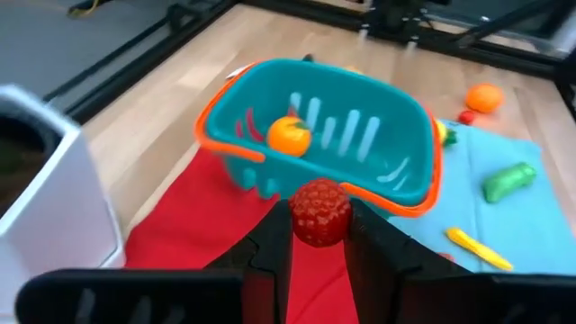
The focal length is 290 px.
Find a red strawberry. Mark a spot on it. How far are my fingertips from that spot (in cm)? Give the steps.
Where the fingertips would meet: at (317, 216), depth ≈ 11.0 cm
Red strawberry: at (320, 206), depth ≈ 9.6 cm
Ahead = object depth − fingertip depth = 9.6 − 11.0 = -1.4 cm
Right of the fingertips ≈ 0.0 cm
Down from the fingertips ≈ -0.6 cm
Total distance = √(ahead² + right² + down²) = √((-1.4)² + 0.0² + (-0.6)²) = 1.5 cm
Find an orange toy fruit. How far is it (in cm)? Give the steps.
Position in the image: (289, 139)
Edges: (268, 130), (310, 140)
Apparent size = √((310 − 268)² + (140 − 130)²) = 43 px
Real size ≈ 5.2 cm
Distance from the camera = focal length × real size / apparent size = 290 × 5.2 / 43 = 35.1 cm
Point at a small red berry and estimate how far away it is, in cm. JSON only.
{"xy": [466, 116], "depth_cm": 45.7}
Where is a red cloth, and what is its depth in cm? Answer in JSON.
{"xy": [204, 215], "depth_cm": 31.3}
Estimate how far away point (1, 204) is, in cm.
16.0
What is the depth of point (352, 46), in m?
0.612
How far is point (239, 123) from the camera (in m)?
0.353
